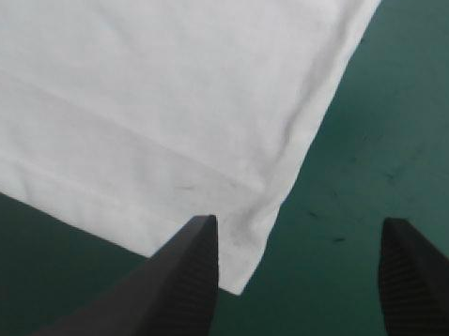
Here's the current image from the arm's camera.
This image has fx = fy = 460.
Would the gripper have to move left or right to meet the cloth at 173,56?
Left
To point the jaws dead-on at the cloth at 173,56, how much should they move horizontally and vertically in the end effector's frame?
0.056 meters left, 0.029 meters up
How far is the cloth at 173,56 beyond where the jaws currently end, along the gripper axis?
Approx. 0.105 meters
